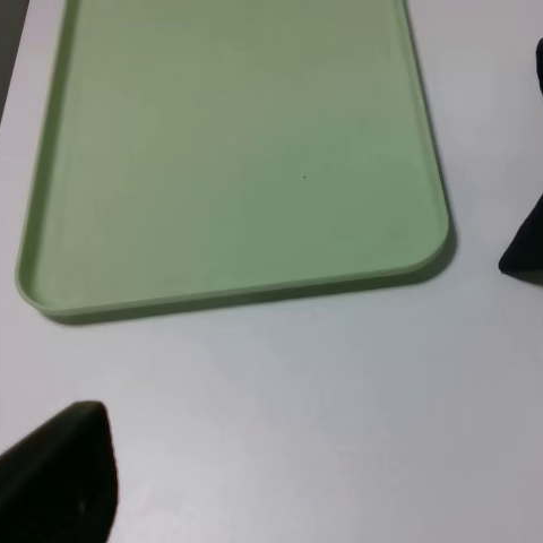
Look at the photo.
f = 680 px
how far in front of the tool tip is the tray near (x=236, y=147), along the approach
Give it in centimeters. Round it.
36
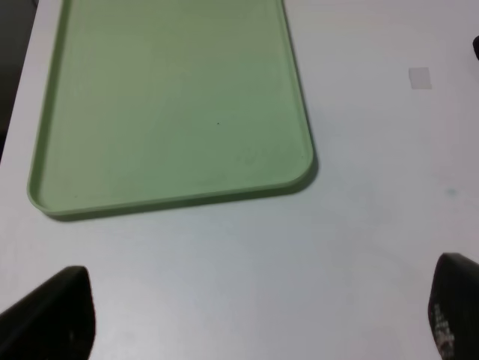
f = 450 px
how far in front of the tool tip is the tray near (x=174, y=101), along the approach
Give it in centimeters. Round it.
35
